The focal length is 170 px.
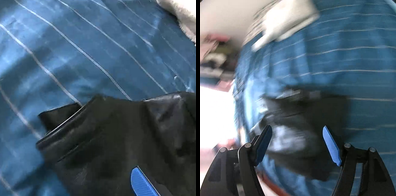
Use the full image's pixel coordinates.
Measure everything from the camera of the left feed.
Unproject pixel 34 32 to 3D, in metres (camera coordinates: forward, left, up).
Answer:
(0.246, 0.100, 0.113)

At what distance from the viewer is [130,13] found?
0.34 metres

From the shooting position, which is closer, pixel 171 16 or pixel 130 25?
pixel 130 25

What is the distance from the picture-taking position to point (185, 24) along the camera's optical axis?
376mm

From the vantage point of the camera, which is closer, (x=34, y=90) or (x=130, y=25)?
(x=34, y=90)

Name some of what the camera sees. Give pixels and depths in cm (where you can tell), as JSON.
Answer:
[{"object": "black garment", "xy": [141, 150]}, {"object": "blue striped bedspread", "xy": [34, 56], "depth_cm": 22.5}]

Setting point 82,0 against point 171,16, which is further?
point 171,16

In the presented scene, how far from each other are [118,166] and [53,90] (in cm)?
12.4

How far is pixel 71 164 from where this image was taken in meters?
0.17

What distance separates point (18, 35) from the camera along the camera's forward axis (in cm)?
23.6

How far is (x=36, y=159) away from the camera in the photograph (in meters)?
0.17

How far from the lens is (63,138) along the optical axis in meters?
0.17

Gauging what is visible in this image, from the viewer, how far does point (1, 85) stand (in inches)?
7.52

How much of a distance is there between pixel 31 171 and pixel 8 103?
3.59 inches

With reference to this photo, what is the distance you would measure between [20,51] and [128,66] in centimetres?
17.0

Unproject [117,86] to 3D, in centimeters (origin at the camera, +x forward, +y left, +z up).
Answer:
(24.0, -2.9, 1.7)

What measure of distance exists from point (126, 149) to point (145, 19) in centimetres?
30.4

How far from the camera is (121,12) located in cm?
33.3
